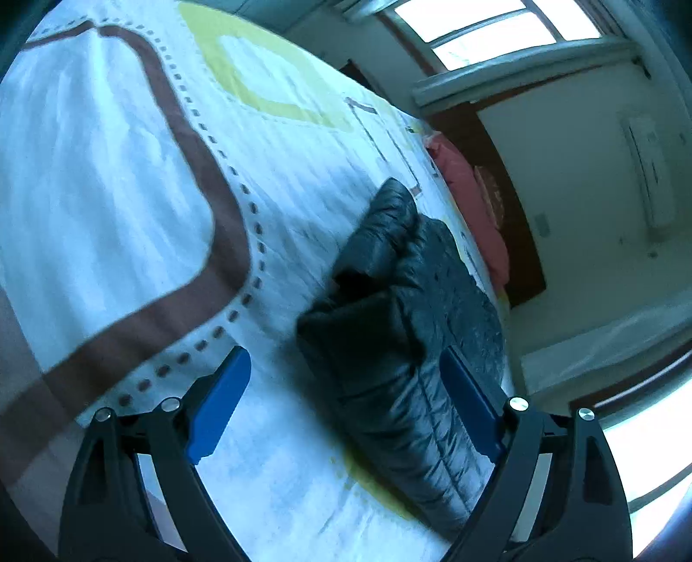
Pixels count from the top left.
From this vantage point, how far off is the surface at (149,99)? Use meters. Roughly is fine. The range from the camera to the surface at (149,99) is 0.10m.
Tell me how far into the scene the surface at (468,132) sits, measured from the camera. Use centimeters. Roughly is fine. The surface at (468,132) sits 142cm from the camera.
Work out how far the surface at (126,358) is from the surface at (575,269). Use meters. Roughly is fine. Straight-line distance, the surface at (126,358) to the surface at (575,269): 2.34m.
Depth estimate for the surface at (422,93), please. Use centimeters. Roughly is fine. The z-distance from the camera to the surface at (422,93) is 134cm.
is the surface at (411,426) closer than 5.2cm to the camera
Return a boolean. false
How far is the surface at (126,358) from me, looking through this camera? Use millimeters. Relative to the camera, the surface at (126,358) sits at a depth of 71mm.
